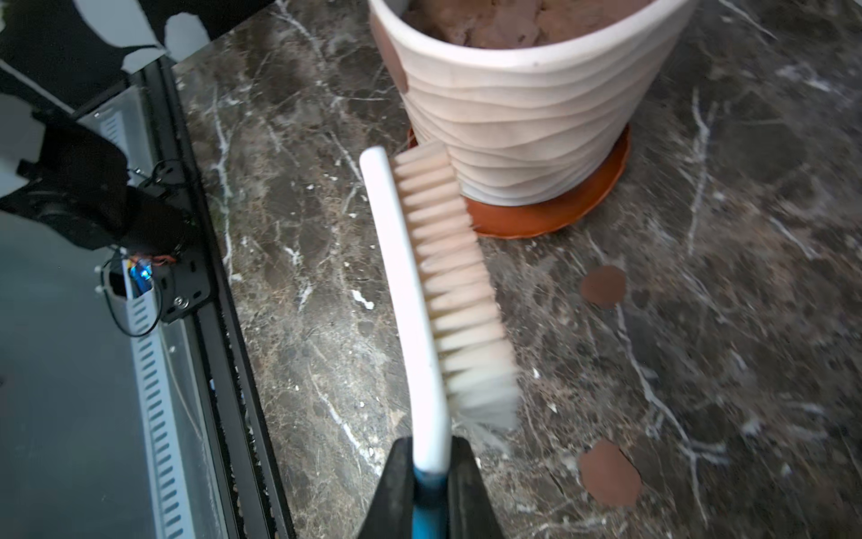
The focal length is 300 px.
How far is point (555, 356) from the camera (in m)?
0.271
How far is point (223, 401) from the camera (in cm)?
32.0
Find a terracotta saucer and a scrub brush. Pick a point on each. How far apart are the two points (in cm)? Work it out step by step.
Terracotta saucer: pixel (534, 219), depth ≈ 27.8 cm
Scrub brush: pixel (459, 356), depth ≈ 8.6 cm
Offset across the image ≈ 11.4 cm
Depth offset = 27.8 − 8.6 = 19.2 cm
Straight-line distance = √(offset across the image² + depth offset²) = √(11.4² + 19.2²) = 22.3 cm
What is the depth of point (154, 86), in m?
0.468
